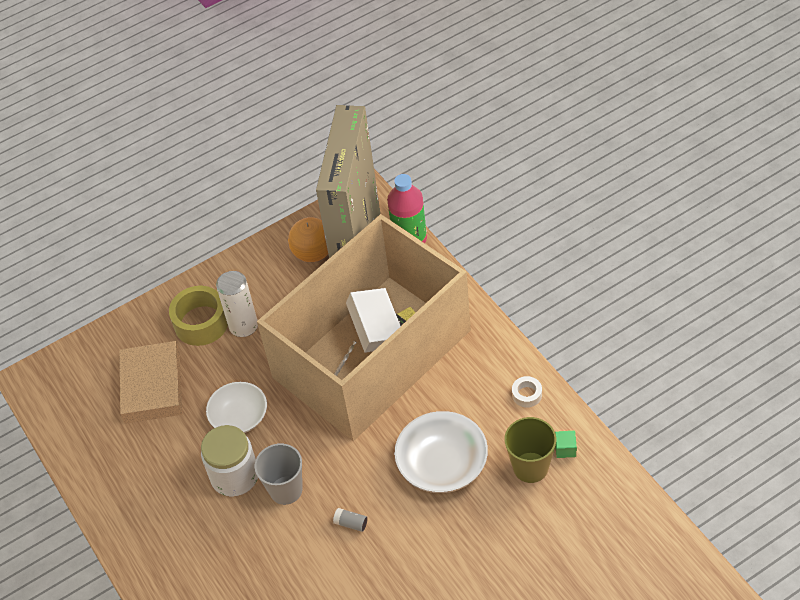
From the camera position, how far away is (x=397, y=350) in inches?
92.52

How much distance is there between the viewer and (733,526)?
3254 mm

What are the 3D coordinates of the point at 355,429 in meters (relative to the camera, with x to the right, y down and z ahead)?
(-0.075, 0.218, 2.388)

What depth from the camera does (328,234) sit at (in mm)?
2458

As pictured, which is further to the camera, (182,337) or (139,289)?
(139,289)

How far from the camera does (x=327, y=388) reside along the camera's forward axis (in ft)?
7.633

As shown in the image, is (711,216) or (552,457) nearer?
(552,457)

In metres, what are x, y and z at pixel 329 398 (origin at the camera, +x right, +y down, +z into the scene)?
(-0.117, 0.163, 2.352)

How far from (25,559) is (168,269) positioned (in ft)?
2.918

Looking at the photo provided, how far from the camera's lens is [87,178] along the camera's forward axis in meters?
4.072

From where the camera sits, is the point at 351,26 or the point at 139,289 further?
the point at 351,26

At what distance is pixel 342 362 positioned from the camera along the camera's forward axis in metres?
2.473

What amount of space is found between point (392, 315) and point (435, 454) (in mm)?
247

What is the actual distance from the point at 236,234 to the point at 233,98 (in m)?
0.527

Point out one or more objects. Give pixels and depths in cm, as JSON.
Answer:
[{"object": "box", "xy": [150, 382], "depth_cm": 247.4}, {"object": "battery", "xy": [350, 519], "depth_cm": 229.0}]

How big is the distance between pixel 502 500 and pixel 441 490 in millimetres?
105

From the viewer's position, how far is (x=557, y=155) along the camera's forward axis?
156.57 inches

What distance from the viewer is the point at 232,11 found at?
4448 mm
